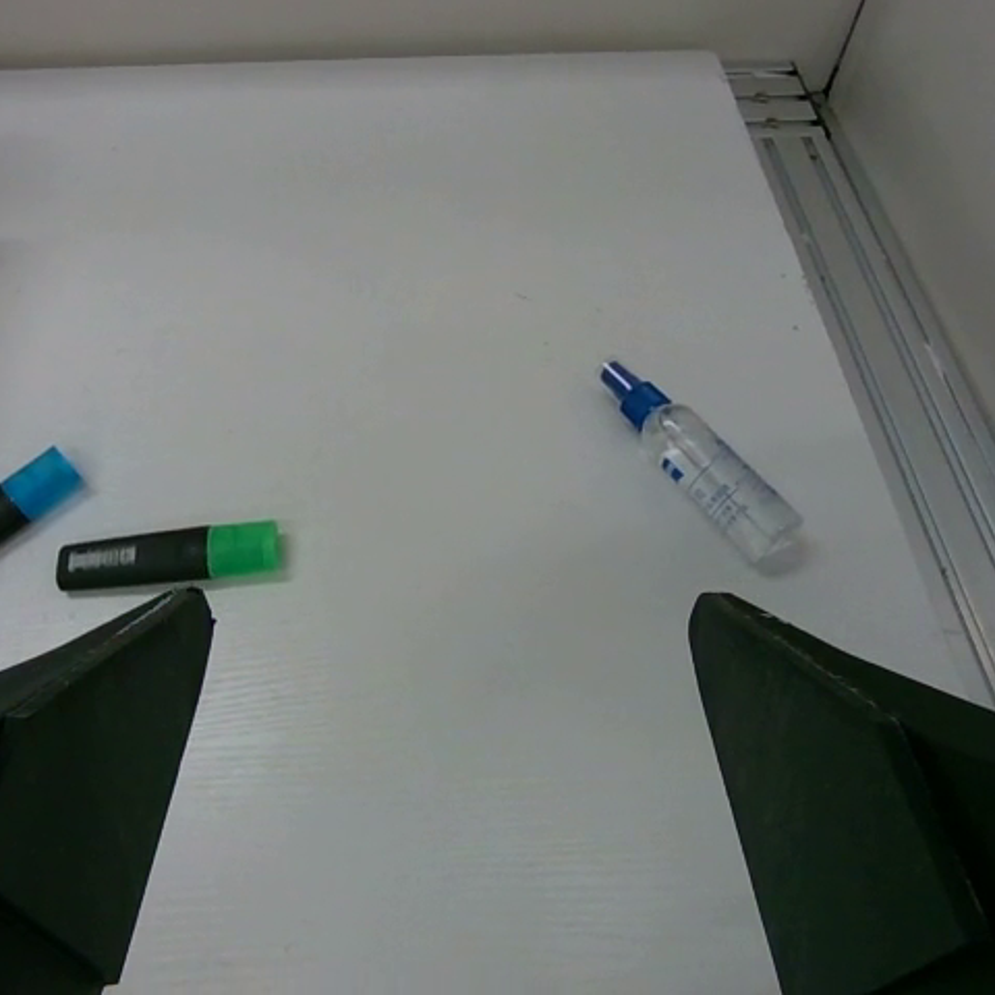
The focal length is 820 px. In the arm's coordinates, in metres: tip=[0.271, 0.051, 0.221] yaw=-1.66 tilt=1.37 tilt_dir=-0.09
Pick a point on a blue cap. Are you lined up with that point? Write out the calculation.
Blue cap: pixel (48, 477)
Where the gripper would land, going straight down: (439, 803)
Gap right in the image ≈ -0.197 m
Gap up in the image ≈ 0.148 m
Image right, in the arm's axes = (cos(yaw), sin(yaw)) = (cos(-1.66), sin(-1.66)) = (-0.089, -0.996)
Image up, in the arm's axes = (-sin(yaw), cos(yaw)) = (0.996, -0.089)
Move = gap right * image right + gap up * image up = -0.197 * (-0.089, -0.996) + 0.148 * (0.996, -0.089) = (0.165, 0.183) m
Target = tip + move = (0.271, 0.051) + (0.165, 0.183) = (0.436, 0.234) m
Distance to move = sqrt(0.165^2 + 0.183^2) = 0.246 m
Lined up (within 0.02 m)? 0.246 >= 0.02, so no
